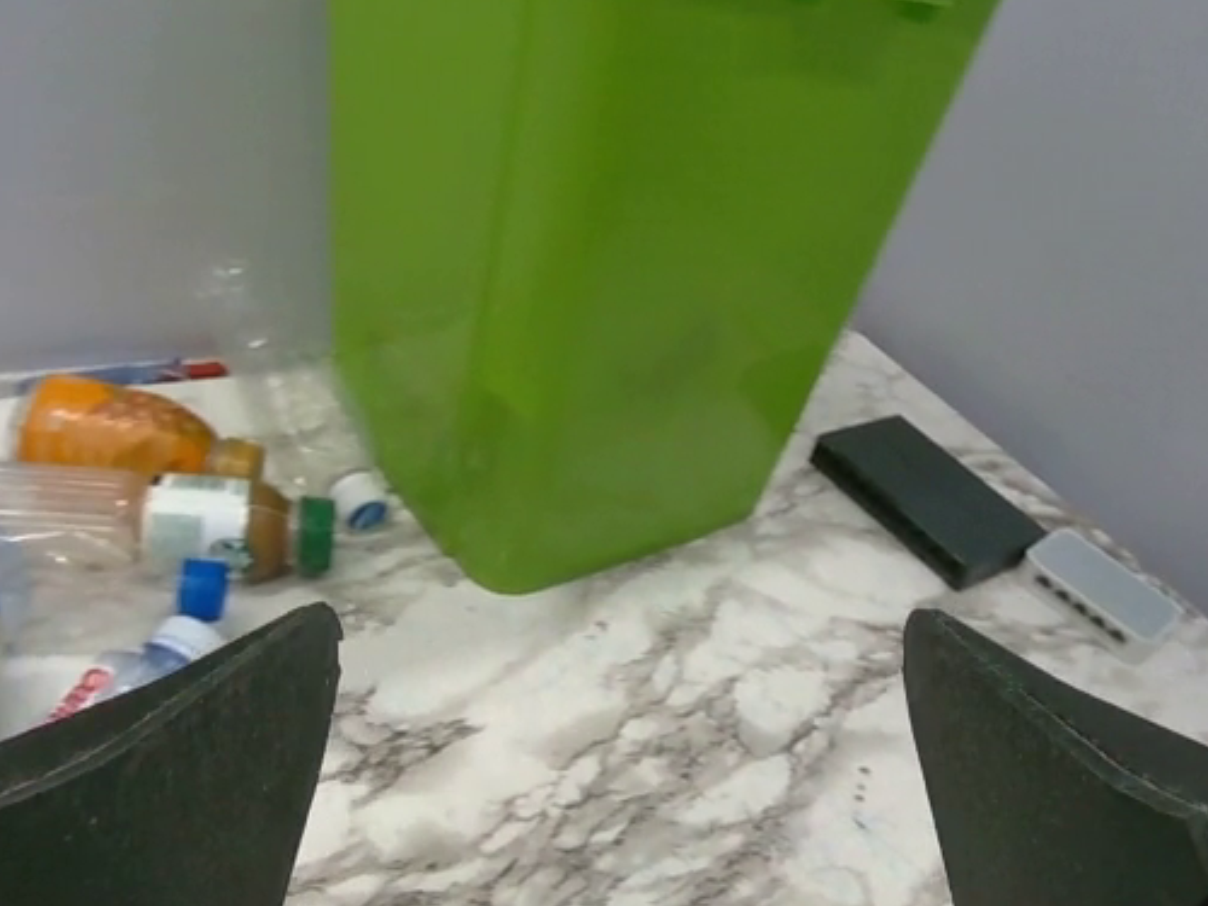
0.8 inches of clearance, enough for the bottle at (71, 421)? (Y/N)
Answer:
N.
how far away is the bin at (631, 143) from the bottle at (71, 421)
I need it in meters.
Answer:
Somewhere around 0.325 meters.
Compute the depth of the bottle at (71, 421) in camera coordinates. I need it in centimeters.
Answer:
48.3 centimeters, roughly.
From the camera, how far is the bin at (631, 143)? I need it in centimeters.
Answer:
It's 38.2 centimeters away.
